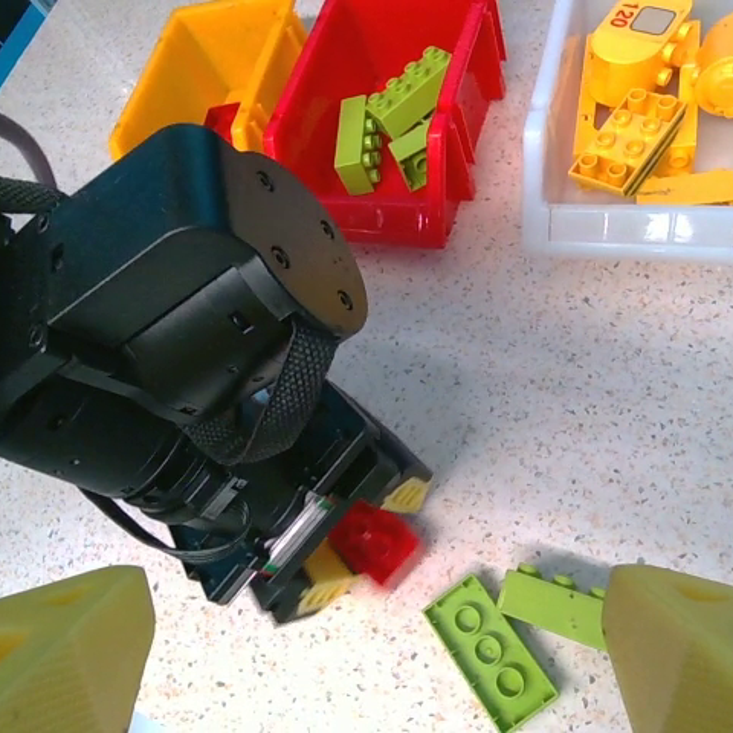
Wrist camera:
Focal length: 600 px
The yellow lego at 628,145, when compared with the light-green plastic brick at 512,686 in the photo, sits on the right.
The answer for where the light-green plastic brick at 512,686 is vertically in the image relative to the yellow lego at 628,145 is down.
